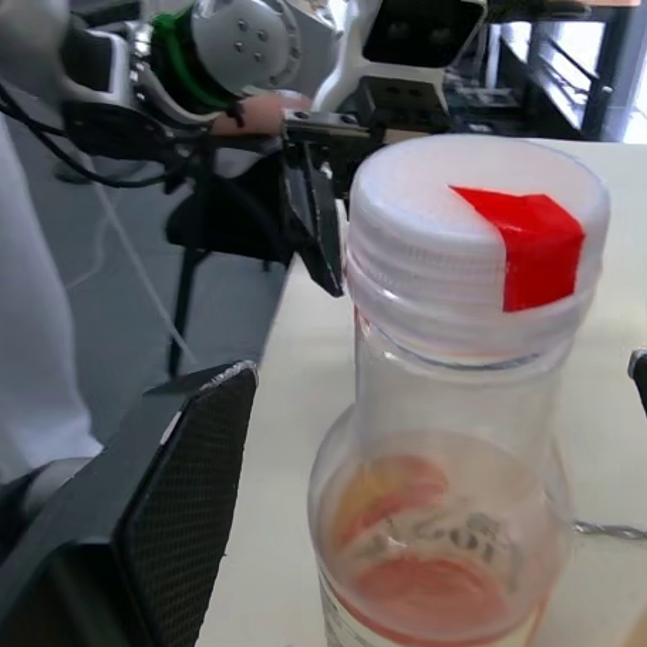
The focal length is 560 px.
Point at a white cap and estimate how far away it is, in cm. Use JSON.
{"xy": [428, 269], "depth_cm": 7.0}
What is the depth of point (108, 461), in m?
0.065
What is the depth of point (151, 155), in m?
0.356
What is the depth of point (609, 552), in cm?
23.8
